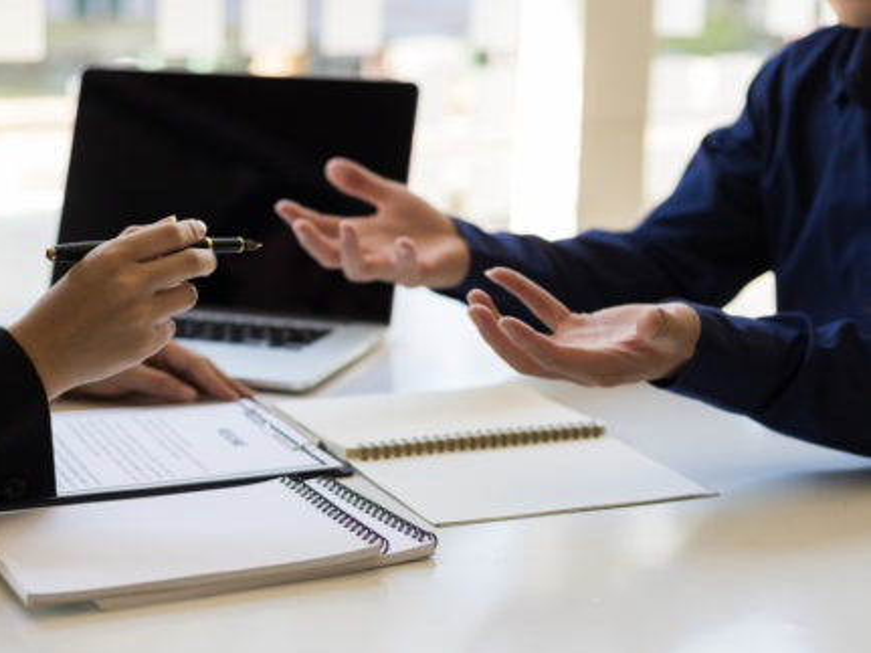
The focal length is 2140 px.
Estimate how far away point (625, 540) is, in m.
1.107
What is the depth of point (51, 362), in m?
1.093
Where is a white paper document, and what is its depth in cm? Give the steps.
Location: (176, 447)
Opposite edges: (55, 449), (340, 461)
Apparent size = sqrt((340 - 55)^2 + (461 - 449)^2) = 285 px
Physical size ≈ 16.2 cm
Distance from the camera = focal length * physical size / apparent size = 2140 * 16.2 / 285 = 121.6 cm
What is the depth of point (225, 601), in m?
1.027
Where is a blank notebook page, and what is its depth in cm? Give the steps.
Location: (528, 482)
Opposite edges: (374, 482), (706, 490)
Apparent size = sqrt((706 - 374)^2 + (490 - 482)^2) = 332 px
Physical size ≈ 18.4 cm
Distance from the camera = focal length * physical size / apparent size = 2140 * 18.4 / 332 = 118.6 cm
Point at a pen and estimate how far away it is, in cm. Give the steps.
Location: (203, 243)
Opposite edges: (47, 251), (261, 243)
Apparent size = sqrt((261 - 47)^2 + (251 - 243)^2) = 214 px
Physical size ≈ 11.2 cm
Distance from the camera = focal length * physical size / apparent size = 2140 * 11.2 / 214 = 112.0 cm
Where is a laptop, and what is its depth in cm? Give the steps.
Location: (239, 195)
Opposite edges: (114, 69), (376, 340)
Apparent size = sqrt((376 - 114)^2 + (340 - 69)^2) = 377 px
Physical size ≈ 27.6 cm
Distance from the camera = focal length * physical size / apparent size = 2140 * 27.6 / 377 = 156.7 cm
